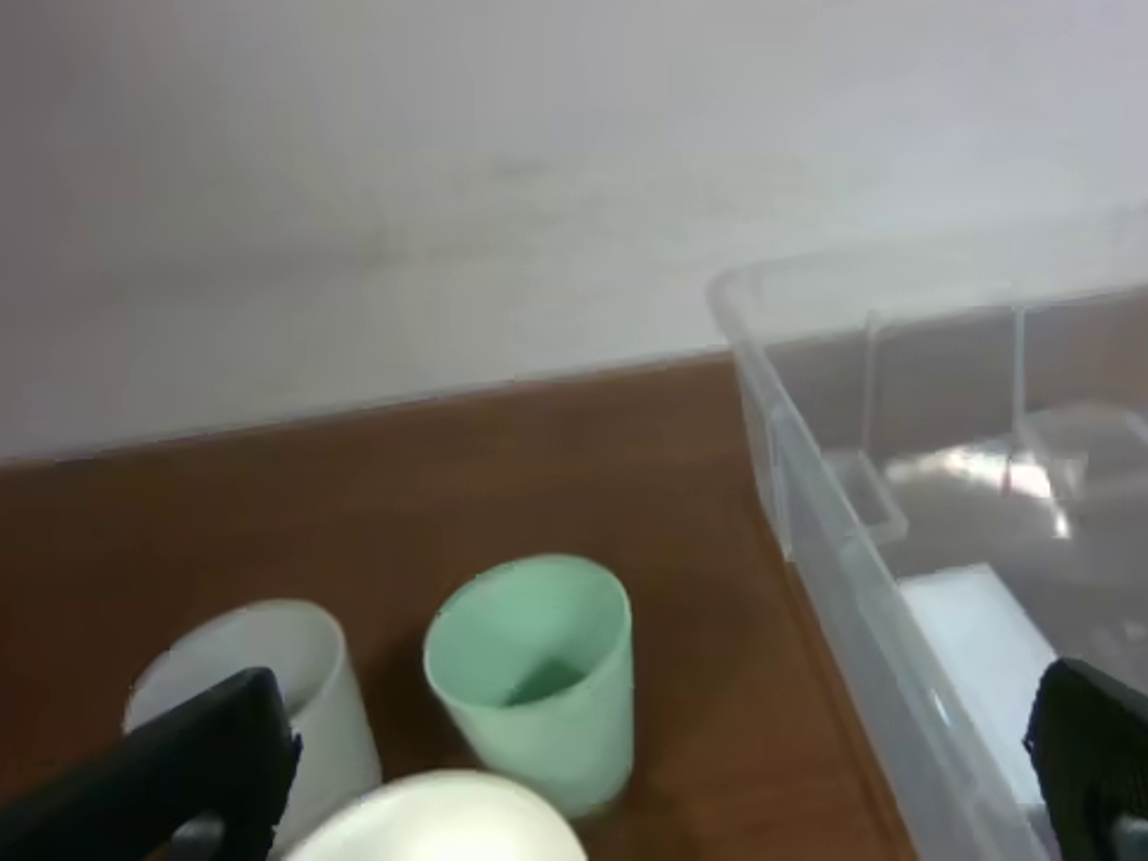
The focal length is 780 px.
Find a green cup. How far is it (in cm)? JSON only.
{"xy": [527, 646], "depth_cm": 33.5}
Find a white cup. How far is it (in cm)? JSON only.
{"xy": [281, 634], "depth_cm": 32.3}
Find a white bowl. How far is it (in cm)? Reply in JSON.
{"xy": [446, 814], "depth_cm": 28.3}
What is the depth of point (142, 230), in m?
0.56
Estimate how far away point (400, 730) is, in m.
0.36
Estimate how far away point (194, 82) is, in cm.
51.1
